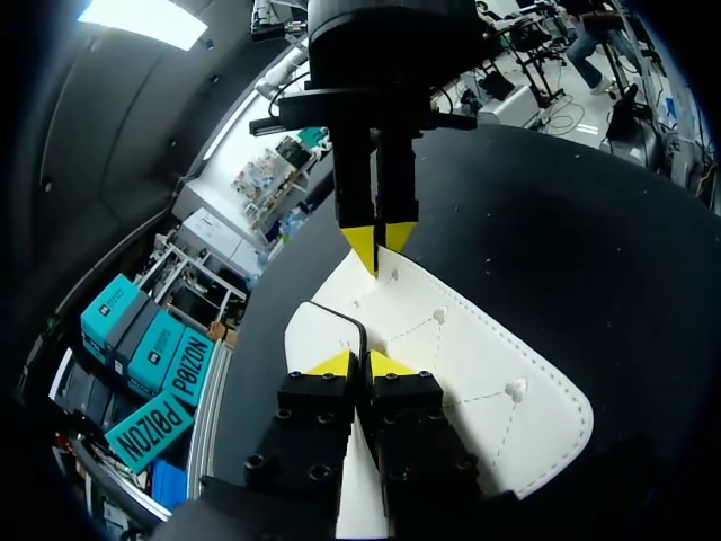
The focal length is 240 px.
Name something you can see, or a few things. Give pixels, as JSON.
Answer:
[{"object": "black strap", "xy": [363, 337]}]

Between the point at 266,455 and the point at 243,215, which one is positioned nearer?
the point at 266,455

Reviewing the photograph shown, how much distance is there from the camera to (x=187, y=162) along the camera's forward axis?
12.393ft

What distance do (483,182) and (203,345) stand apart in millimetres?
1119

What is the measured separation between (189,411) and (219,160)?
533.3 cm

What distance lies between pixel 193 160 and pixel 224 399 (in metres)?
5.38

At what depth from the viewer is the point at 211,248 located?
363.5 centimetres

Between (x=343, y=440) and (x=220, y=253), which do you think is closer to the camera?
(x=343, y=440)

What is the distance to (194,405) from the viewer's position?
608mm

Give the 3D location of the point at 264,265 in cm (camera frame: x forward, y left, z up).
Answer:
(425.8, 181.3, 5.2)

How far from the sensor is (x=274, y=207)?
4.55 metres

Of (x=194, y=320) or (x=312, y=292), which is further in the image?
(x=194, y=320)

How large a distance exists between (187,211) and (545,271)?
582.7 centimetres

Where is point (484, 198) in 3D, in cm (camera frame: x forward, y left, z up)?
(18.9, -11.3, 6.3)

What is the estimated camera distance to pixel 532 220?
138mm

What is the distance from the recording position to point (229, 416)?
1.068 feet

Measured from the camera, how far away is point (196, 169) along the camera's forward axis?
413.1 cm

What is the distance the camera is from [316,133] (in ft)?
13.16
